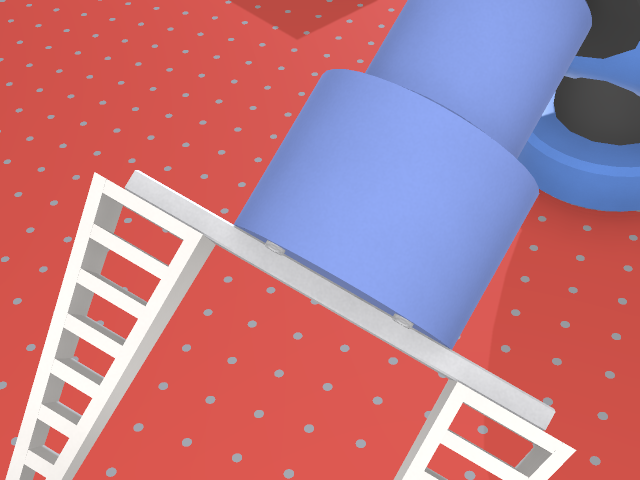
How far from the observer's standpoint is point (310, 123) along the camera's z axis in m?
0.21

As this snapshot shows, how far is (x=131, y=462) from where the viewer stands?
434 millimetres

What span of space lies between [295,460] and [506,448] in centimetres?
10.2

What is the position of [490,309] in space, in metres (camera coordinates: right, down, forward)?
(0.094, 0.038, 0.497)

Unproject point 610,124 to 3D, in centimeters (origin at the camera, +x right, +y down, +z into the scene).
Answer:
(17.3, -6.9, 53.5)

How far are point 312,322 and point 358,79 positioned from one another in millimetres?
297

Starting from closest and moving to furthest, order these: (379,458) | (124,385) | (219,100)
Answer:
(124,385)
(379,458)
(219,100)

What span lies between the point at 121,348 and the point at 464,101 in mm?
102

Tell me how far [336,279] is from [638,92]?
0.37m

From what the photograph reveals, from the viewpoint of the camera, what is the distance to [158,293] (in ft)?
0.72

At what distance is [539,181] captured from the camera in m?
0.56

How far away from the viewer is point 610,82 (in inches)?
20.32

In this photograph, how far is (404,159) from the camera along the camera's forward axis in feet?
0.66

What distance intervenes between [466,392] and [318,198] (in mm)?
59

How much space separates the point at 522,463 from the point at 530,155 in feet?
1.17

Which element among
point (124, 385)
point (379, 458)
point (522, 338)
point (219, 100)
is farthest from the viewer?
point (219, 100)

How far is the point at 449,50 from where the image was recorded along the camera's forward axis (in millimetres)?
213

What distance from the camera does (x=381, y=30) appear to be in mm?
716

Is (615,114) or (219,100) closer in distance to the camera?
(615,114)

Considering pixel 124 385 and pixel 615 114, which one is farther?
pixel 615 114

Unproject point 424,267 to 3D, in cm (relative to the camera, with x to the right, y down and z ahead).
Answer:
(2.3, 0.6, 20.1)

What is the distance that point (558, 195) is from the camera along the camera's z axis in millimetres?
555
